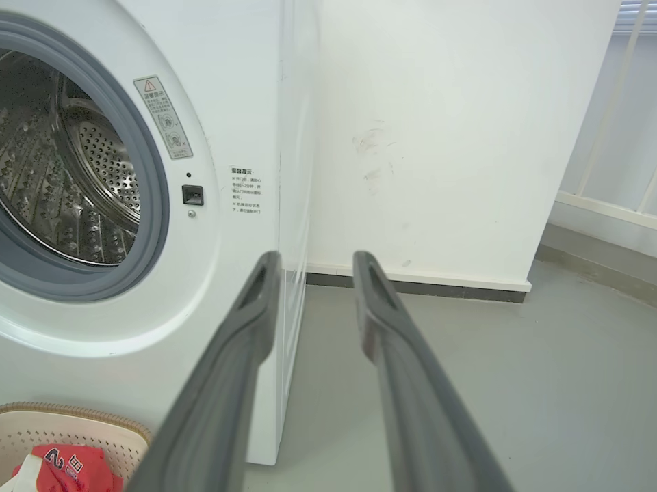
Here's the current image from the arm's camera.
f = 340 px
what depth is the point at [439, 276] at
Round it. -> Around 107 cm.
Who's closer to the camera, the point at [410, 78] or the point at [242, 205]? -> The point at [242, 205].
What's the distance to the point at [336, 125] from the camera position? Round it. -> Around 91 cm.
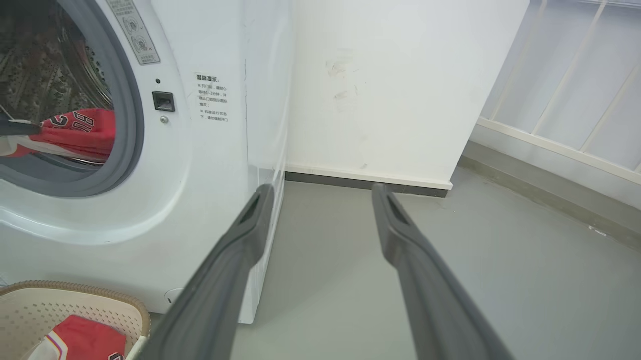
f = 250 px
what depth is the point at [328, 48] at
Round it. -> Around 79 cm.
Who's closer to the camera, the white wall near [401, 75] or the white railing near [551, 104]? -> The white wall.
What's the distance to the point at [149, 38] from the camera position? Round it. -> Around 25 cm.
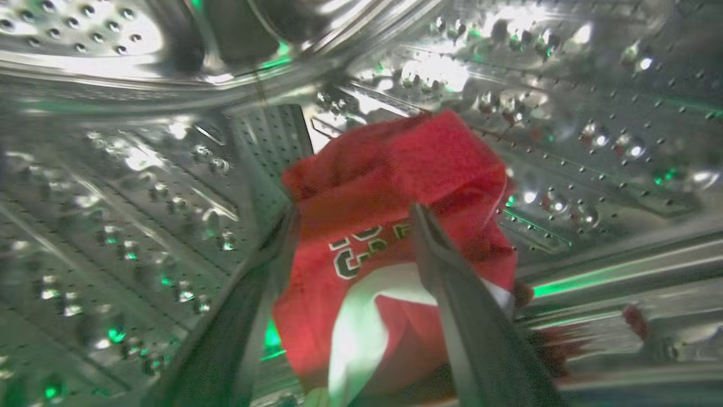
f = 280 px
what depth is the point at [288, 20] at
Round it. -> Around 25 cm.
What's the distance to the point at [277, 14] from the camera position? Round it. -> Around 24 cm.
